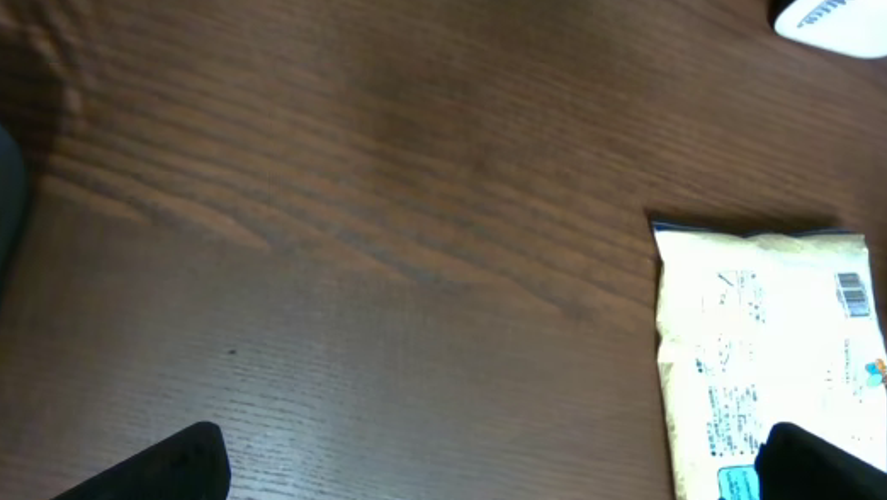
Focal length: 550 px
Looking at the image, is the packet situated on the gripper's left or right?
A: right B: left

A

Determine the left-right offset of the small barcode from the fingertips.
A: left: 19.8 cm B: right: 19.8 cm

B

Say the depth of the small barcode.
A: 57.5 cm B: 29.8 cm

B

